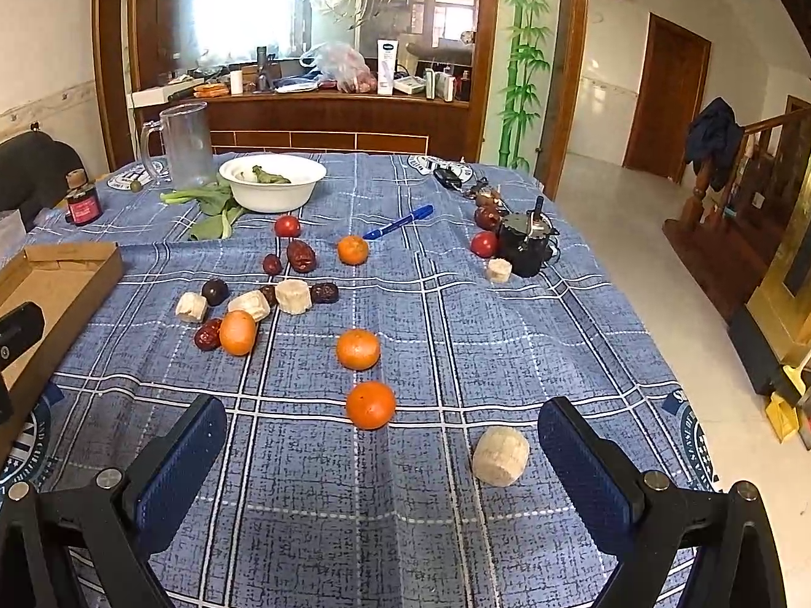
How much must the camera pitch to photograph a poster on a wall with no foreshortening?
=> 39°.
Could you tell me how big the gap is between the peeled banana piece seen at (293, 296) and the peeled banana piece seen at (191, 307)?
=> 2.6 inches.
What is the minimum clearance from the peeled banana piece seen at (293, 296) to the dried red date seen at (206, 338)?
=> 2.2 inches.
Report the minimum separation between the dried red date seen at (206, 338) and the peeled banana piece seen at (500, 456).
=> 8.4 inches.
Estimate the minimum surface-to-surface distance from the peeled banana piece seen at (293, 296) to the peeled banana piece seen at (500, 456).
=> 7.6 inches.
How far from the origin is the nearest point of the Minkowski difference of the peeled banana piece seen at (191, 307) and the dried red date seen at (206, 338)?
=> 0.6 inches.
